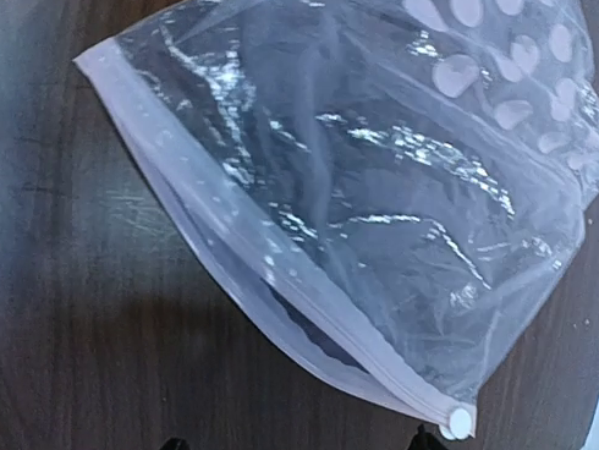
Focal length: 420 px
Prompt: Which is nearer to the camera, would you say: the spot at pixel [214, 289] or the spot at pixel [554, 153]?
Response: spot at pixel [214, 289]

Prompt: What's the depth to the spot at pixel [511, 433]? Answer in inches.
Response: 12.1

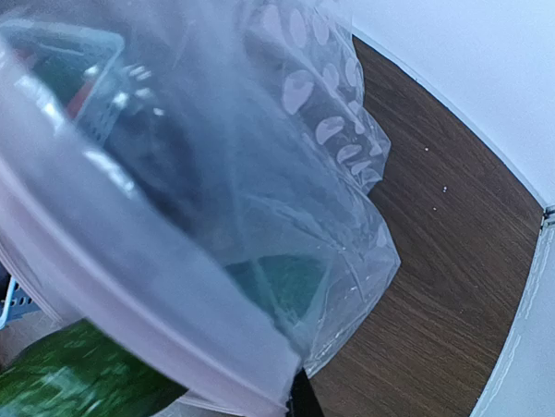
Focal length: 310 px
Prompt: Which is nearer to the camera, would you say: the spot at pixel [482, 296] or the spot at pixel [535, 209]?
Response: spot at pixel [482, 296]

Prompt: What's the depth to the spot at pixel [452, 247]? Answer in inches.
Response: 14.1

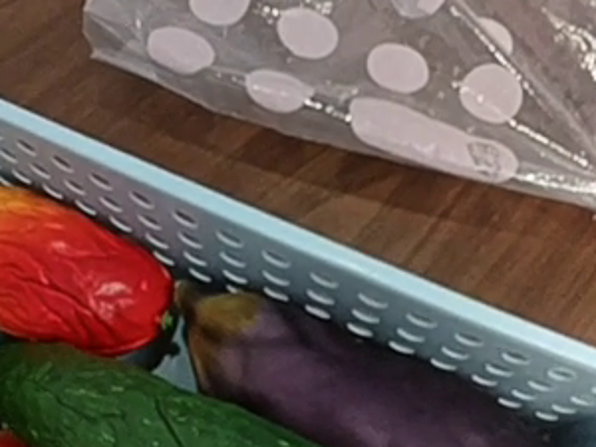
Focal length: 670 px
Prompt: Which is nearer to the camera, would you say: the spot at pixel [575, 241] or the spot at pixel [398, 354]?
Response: spot at pixel [398, 354]

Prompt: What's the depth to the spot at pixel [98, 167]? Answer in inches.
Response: 7.5

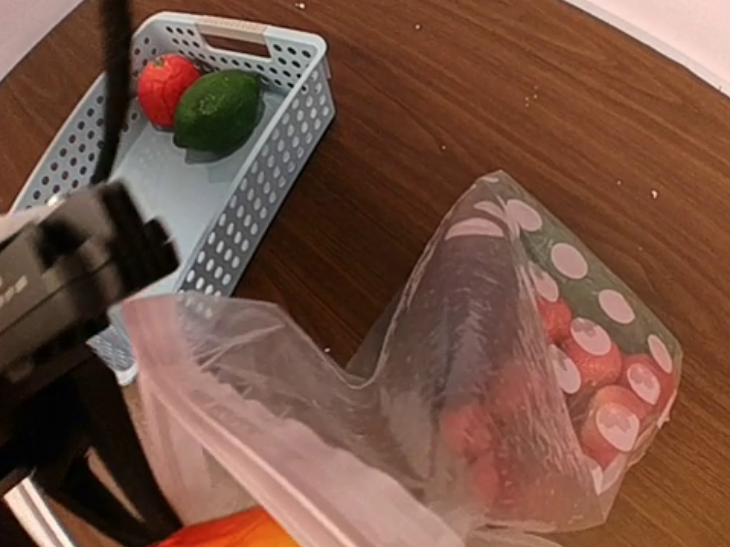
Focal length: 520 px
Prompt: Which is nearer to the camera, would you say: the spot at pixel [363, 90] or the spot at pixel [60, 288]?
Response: spot at pixel [60, 288]

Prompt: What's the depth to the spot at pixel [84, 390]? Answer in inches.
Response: 5.9

